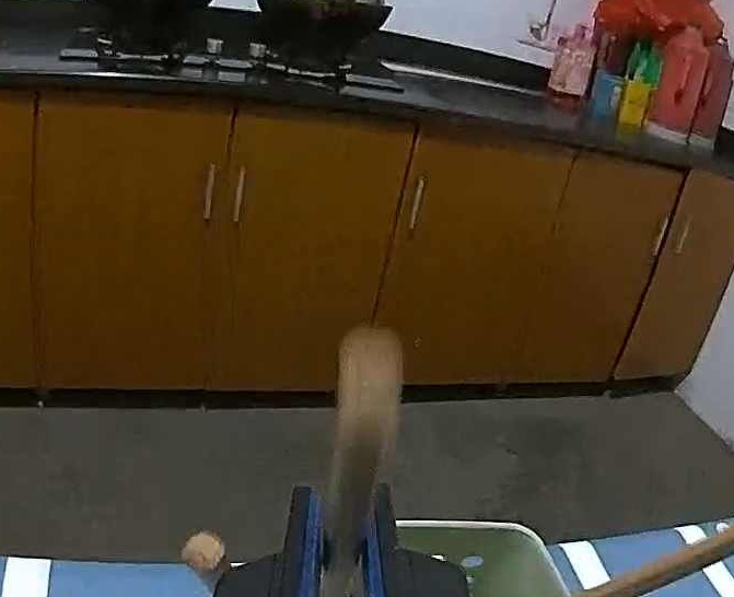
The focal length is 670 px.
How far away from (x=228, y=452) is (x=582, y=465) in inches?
35.48

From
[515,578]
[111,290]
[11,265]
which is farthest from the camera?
[111,290]

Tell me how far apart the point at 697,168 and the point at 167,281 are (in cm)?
137.9

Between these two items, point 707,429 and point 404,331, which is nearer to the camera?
point 404,331

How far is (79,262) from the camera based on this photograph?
127.2 cm

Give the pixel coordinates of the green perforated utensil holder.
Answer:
(478, 558)

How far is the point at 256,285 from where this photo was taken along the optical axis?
1432 mm

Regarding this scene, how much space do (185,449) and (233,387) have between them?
7.81 inches

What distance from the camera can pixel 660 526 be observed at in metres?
1.483

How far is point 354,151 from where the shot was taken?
1.349 meters

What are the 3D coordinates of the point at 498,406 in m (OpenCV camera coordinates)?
(0.366, 0.296, 1.837)

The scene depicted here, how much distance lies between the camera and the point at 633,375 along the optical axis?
6.436 feet

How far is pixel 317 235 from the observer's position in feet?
4.645

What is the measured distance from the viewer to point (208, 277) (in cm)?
138.6

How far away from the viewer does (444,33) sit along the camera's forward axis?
1.863m

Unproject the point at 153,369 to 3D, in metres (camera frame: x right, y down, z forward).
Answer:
(-0.476, 0.155, 1.451)

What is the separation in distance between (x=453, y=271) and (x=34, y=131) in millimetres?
965

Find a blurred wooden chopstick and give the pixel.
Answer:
(364,417)

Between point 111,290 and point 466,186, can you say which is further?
point 466,186
